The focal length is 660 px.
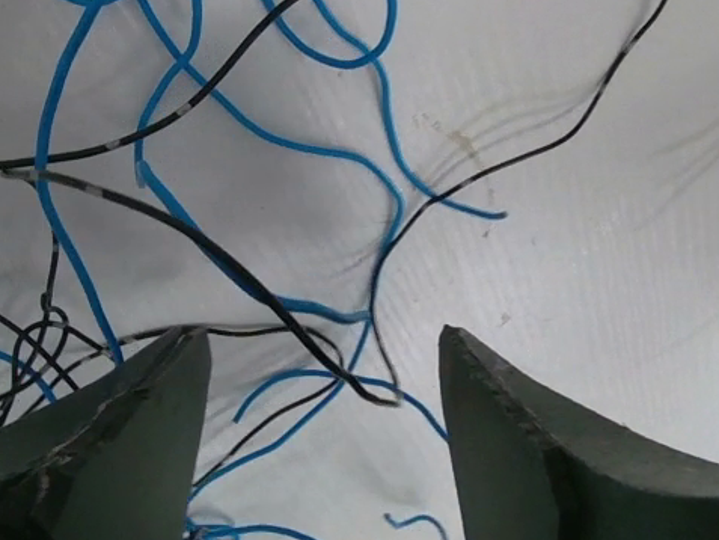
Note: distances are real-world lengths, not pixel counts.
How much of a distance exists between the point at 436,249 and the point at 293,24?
0.078 meters

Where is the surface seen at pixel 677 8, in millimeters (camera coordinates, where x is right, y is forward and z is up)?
(87, 182, 72)

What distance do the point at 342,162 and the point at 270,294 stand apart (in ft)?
0.142

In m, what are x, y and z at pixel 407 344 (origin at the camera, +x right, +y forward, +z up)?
(0.015, 0.211, -0.024)

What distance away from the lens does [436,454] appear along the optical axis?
240mm

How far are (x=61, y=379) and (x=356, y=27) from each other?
4.84 inches

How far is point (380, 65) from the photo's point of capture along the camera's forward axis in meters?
0.164

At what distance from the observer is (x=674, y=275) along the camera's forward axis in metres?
0.233

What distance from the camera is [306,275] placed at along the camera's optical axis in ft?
0.613

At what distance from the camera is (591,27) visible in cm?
17.7

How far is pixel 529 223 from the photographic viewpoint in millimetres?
202

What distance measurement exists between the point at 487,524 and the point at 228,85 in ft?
0.363

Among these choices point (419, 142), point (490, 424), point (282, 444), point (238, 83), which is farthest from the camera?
point (282, 444)

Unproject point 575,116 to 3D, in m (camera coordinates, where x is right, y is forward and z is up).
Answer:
(0.061, 0.189, 0.044)

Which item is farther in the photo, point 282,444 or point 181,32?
point 282,444

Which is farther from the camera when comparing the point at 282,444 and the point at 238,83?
the point at 282,444

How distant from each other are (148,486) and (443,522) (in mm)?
186

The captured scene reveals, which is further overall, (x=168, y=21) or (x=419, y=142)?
(x=419, y=142)

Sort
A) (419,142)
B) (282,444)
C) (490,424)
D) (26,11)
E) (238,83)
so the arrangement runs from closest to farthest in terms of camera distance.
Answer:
1. (490,424)
2. (26,11)
3. (238,83)
4. (419,142)
5. (282,444)

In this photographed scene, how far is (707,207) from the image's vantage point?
22.2 cm

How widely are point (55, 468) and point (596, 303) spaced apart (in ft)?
0.639

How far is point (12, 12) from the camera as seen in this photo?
0.438 feet

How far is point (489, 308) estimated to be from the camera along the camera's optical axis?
0.701ft
